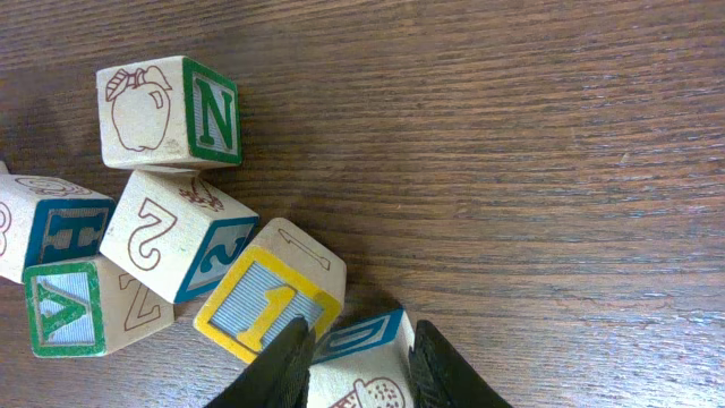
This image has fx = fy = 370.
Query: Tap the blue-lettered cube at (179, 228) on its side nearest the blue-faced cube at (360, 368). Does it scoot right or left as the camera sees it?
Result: Left.
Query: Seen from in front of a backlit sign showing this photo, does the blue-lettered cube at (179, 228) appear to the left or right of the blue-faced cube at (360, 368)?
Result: Left.
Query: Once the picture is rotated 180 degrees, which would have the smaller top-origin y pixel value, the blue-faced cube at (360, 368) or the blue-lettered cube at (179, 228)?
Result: The blue-faced cube.
